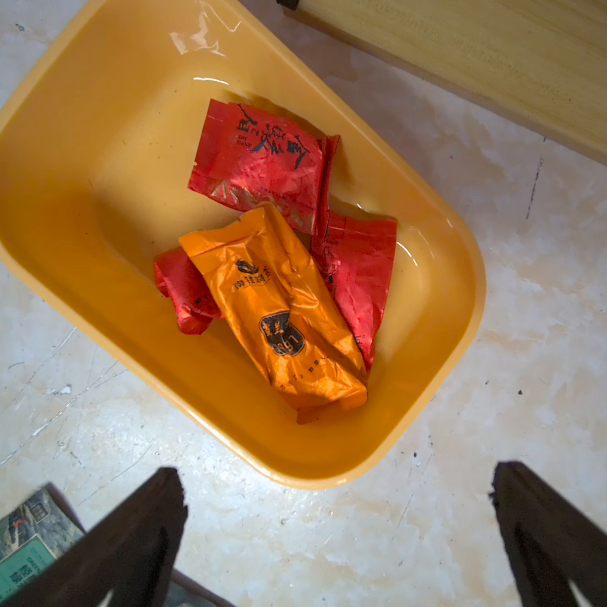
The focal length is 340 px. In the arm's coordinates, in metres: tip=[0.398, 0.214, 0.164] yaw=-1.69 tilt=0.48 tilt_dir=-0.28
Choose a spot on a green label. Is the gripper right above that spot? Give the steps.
Green label: pixel (32, 559)
Spot straight below the gripper: (320, 388)
Offset right in the picture ≈ -0.197 m
Offset up in the picture ≈ -0.116 m
Picture right, in the arm's axes = (cos(yaw), sin(yaw)) = (cos(-1.69), sin(-1.69)) = (-0.119, -0.993)
Picture up, in the arm's axes = (-sin(yaw), cos(yaw)) = (0.993, -0.119)
Move = offset right * picture right + offset up * picture up = -0.197 * (-0.119, -0.993) + (-0.116) * (0.993, -0.119) = (-0.092, 0.209) m
Target = tip + move = (0.398, 0.214) + (-0.092, 0.209) = (0.306, 0.423) m
Length of the move = sqrt((-0.092)^2 + 0.209^2) = 0.228 m
Lined up (within 0.02 m)? 0.228 >= 0.02, so no
